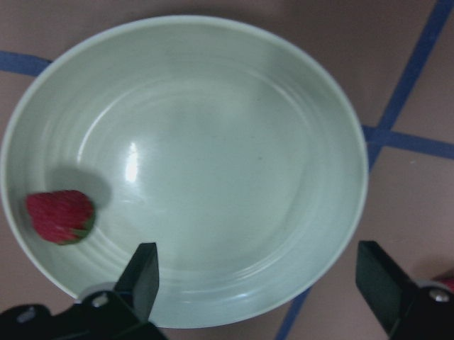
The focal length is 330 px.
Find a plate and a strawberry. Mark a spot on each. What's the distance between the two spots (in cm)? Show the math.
Plate: pixel (211, 142), depth ≈ 19.0 cm
Strawberry: pixel (62, 215), depth ≈ 18.6 cm
Gap in the image plane ≈ 9.3 cm
Depth gap = 19.0 − 18.6 = 0.4 cm
Straight-line distance = √(gap in the image plane² + depth gap²) = √(9.3² + 0.4²) = 9.3 cm
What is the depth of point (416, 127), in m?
0.198
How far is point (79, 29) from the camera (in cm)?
16.3
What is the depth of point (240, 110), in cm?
18.2
